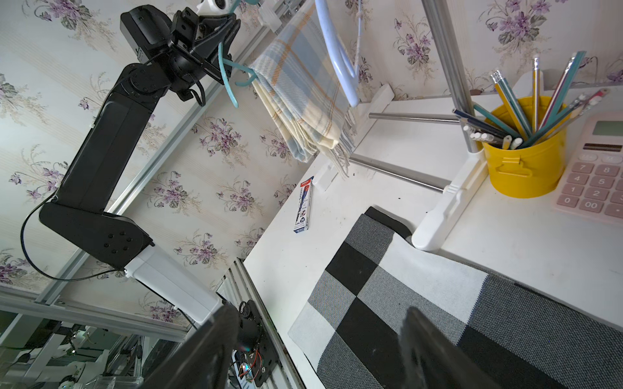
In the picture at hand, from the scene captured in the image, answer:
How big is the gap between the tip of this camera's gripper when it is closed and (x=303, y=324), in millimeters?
445

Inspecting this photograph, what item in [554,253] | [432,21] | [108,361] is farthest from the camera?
[108,361]

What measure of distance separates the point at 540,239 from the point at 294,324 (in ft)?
1.537

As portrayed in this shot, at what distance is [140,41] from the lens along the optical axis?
1.219 feet

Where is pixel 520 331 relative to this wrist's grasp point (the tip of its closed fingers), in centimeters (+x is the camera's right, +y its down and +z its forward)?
(26.1, 11.3, 18.0)

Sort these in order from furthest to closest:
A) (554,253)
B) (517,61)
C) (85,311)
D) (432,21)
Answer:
(85,311), (517,61), (554,253), (432,21)

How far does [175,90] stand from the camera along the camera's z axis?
0.419m

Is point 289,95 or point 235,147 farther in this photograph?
point 235,147

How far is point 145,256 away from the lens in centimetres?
36.1

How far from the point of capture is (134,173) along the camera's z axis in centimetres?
60.0

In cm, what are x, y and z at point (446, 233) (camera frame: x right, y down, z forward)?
(23.7, 6.7, 39.0)

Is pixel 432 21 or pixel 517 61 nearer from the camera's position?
pixel 432 21

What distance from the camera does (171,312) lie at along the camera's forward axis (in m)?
0.740

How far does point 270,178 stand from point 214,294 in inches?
17.36

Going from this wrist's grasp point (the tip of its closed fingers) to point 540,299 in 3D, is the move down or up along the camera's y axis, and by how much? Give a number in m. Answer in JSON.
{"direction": "down", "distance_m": 0.077}

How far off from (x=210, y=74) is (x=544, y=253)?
0.591m

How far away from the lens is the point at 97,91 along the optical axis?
0.524 meters

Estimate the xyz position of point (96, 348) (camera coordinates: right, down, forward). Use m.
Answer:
(-1.040, 0.694, 1.044)

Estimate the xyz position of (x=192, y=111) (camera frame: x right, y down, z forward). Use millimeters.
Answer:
(-337, -214, 608)

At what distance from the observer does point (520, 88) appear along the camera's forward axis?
1.358ft

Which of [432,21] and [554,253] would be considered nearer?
[432,21]

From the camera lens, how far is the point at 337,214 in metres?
0.602

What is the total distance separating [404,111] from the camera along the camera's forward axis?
653mm

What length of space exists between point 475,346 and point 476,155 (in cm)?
28.1

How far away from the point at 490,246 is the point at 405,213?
155mm

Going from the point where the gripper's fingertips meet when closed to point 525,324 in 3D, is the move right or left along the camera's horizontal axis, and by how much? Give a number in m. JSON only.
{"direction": "right", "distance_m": 0.268}

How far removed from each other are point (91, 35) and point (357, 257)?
763mm
